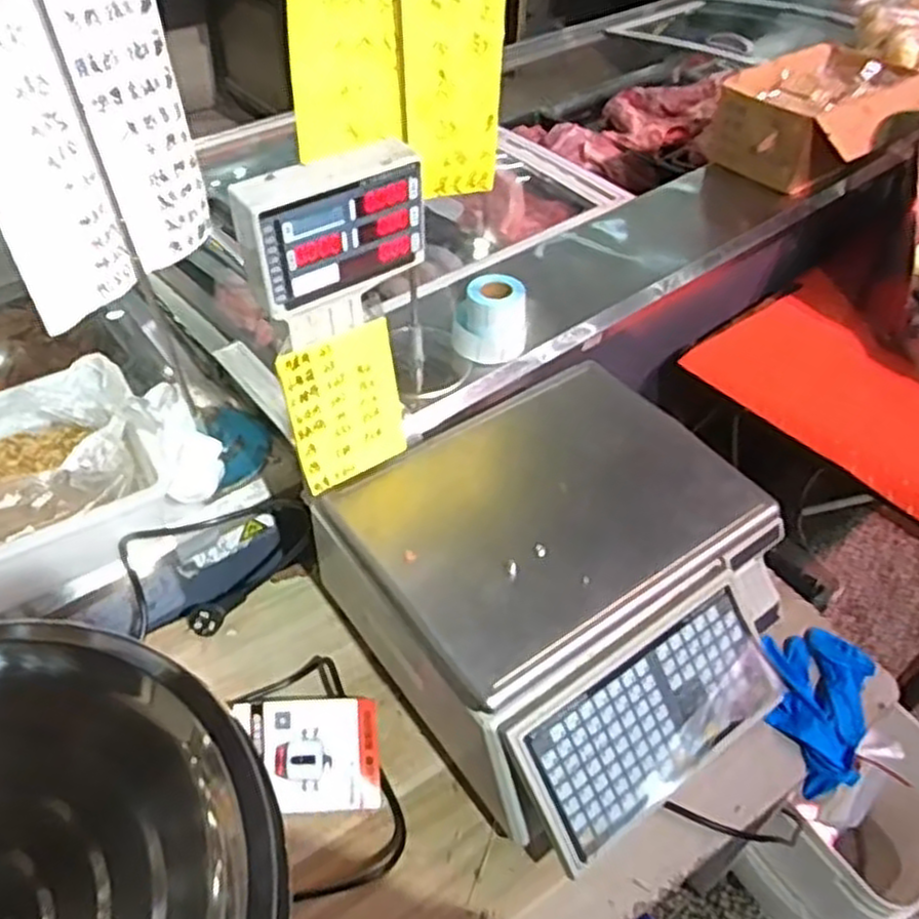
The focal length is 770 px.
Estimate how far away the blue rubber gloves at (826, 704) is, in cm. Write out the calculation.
Endpoints: (816, 628), (824, 796)
Actual span ~ 17.6 cm
Span in pixels = sqrt((824 - 816)**2 + (796 - 628)**2) = 168 px
Distance = focal length * actual span / span in pixels = 770 * 17.6 / 168 = 80.7 cm
